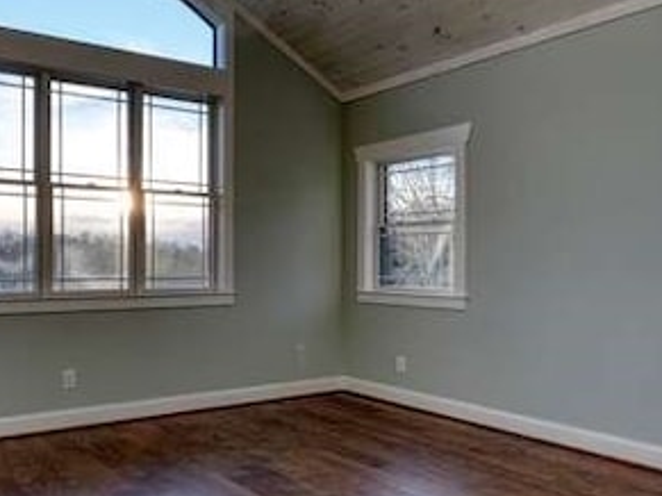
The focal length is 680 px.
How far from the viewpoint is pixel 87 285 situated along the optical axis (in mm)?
4475

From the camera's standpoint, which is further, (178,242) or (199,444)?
(178,242)

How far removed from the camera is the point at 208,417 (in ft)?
15.7

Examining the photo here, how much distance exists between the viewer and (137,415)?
15.1 ft

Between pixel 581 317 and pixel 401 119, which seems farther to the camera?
pixel 401 119

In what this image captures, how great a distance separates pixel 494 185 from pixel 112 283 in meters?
2.69

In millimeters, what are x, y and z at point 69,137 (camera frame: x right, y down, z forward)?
(-1782, -754, 4417)

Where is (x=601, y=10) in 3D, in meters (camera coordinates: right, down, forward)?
(1.48, -1.35, 4.32)

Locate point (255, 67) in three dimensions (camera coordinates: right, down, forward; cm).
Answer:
(-62, -141, 537)

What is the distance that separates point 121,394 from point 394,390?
2.13m

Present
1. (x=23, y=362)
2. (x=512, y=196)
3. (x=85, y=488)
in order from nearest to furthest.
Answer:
1. (x=85, y=488)
2. (x=23, y=362)
3. (x=512, y=196)

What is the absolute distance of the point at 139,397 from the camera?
4.64 metres

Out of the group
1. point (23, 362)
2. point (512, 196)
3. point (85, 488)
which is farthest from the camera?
point (512, 196)

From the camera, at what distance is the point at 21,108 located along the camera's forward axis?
4196mm

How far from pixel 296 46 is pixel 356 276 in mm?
1922

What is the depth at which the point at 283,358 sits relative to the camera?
18.1 feet

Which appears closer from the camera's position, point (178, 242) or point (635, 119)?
point (635, 119)

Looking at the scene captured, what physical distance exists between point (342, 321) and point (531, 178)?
78.1 inches

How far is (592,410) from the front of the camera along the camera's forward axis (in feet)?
14.5

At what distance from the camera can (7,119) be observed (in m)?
4.14

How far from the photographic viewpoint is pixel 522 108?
4759 mm

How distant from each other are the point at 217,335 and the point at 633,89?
3056 mm

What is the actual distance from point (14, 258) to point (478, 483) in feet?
9.95
